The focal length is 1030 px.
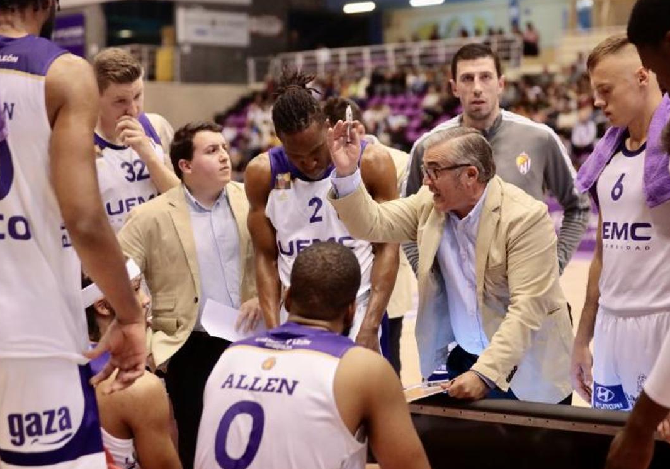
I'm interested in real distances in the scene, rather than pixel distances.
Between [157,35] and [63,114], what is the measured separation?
3277 centimetres

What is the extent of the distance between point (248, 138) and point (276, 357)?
24.5 m

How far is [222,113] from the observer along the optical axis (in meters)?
29.9

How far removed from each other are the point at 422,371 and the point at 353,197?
36.0 inches

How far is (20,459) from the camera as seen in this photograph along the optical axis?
2496 millimetres

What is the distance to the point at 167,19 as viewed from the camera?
3377 centimetres

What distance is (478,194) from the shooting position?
160 inches

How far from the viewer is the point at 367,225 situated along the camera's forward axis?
4085 millimetres

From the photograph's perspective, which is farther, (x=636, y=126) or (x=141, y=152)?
(x=141, y=152)

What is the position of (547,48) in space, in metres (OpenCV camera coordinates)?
(6.48, -5.66, 31.40)

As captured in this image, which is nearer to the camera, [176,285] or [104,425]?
[104,425]

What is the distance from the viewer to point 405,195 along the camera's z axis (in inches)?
213

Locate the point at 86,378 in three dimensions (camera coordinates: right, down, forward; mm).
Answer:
(-620, 360, 2583)

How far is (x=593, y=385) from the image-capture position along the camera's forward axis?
404 cm

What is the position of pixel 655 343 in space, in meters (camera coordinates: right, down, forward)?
(1.15, 0.39, 3.69)

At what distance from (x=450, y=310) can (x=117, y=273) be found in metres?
2.05

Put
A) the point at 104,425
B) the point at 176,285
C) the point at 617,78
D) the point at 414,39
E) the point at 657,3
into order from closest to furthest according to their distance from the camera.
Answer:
the point at 657,3
the point at 104,425
the point at 617,78
the point at 176,285
the point at 414,39

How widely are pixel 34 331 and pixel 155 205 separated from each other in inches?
93.2

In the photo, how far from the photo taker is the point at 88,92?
8.41 ft

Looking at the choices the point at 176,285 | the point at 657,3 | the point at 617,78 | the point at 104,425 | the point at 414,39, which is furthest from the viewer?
the point at 414,39

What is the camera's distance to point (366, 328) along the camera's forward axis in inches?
181

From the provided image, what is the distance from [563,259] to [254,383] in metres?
2.95

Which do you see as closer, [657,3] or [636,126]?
[657,3]
